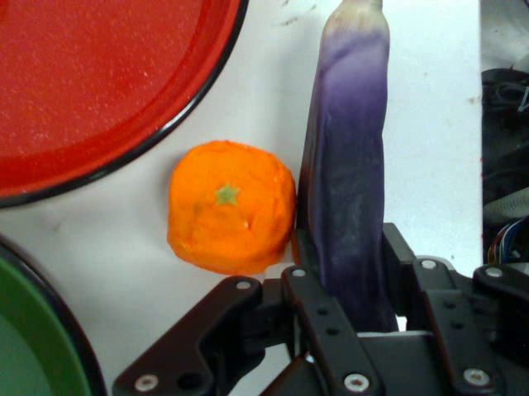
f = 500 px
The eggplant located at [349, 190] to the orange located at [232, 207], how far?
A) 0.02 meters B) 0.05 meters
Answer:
B
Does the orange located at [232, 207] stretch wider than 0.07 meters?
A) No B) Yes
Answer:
A
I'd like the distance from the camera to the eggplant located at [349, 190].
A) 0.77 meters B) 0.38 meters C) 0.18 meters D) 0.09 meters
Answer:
C
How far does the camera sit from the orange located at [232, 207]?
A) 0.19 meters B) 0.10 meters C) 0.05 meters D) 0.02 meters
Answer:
A
